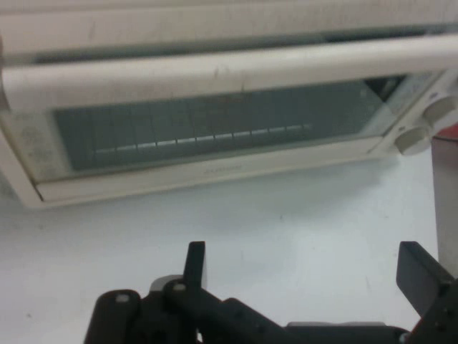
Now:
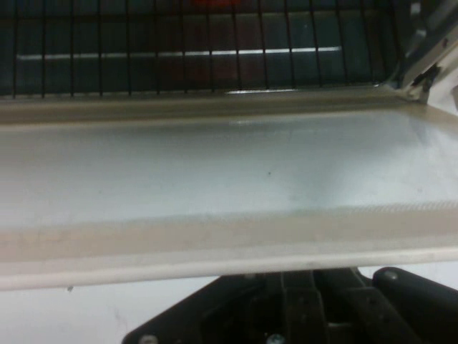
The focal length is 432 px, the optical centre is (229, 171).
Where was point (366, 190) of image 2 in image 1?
[360, 229]
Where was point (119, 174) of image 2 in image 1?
[177, 242]
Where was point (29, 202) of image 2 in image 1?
[110, 275]
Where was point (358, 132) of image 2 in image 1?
[345, 188]
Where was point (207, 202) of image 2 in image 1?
[248, 254]
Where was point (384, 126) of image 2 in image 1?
[361, 181]
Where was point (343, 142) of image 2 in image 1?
[336, 196]
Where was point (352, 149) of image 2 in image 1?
[344, 200]
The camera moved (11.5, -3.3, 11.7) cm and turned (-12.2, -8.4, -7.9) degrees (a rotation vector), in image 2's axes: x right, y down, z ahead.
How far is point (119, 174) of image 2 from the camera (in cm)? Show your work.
In image 1: (177, 242)
Lens distortion: small
Corrected for the turn = (177, 242) rotated by (12.2, 8.4, 7.9) degrees = (238, 146)
Parallax in x = 238 - 119 = 119 px
Pixels from centre = 238 - 229 = 9 px
Depth = (focal length * move right - pixels from centre * move ahead) / parallax = (432 * 11.5 - 9 * 11.7) / 119 = (4968 - 105.3) / 119 = 4862.7 / 119 = 40.9 cm
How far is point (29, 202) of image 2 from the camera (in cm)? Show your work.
In image 1: (110, 275)
Lens distortion: small
Corrected for the turn = (110, 275) rotated by (12.2, 8.4, 7.9) degrees = (172, 168)
Parallax in x = 172 - 29 = 143 px
Pixels from centre = 172 - 229 = -57 px
Depth = (focal length * move right - pixels from centre * move ahead) / parallax = (432 * 11.5 - (-57) * 11.7) / 143 = (4968 - (-666.9)) / 143 = 5634.9 / 143 = 39.4 cm
